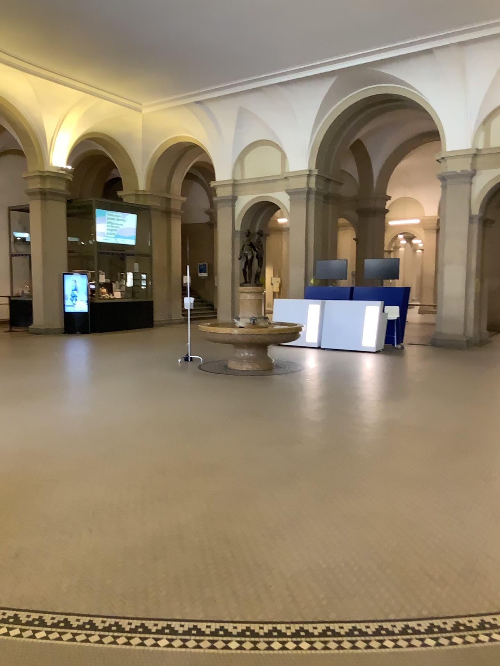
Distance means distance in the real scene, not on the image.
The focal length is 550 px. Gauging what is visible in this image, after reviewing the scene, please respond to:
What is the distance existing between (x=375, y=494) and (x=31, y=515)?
7.93ft

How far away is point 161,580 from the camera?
2.92 metres

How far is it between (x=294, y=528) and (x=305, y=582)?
0.64m

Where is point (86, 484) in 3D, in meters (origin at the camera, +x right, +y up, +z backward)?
(-1.25, -1.21, -4.23)

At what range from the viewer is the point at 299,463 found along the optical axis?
15.6 ft

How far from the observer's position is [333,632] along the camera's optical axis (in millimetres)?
2482

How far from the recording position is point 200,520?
3635 mm

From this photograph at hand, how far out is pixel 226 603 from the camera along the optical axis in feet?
8.89

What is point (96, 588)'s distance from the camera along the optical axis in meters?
2.84

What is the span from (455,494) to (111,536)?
8.09ft

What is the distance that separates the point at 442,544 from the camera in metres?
3.34

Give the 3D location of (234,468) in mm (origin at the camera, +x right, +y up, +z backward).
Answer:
(-122, -1193, -4621)

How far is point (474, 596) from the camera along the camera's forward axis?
2783 mm

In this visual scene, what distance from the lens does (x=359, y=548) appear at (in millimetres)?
3268

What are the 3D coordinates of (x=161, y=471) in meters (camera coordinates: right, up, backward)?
(-0.72, -1.19, -4.53)
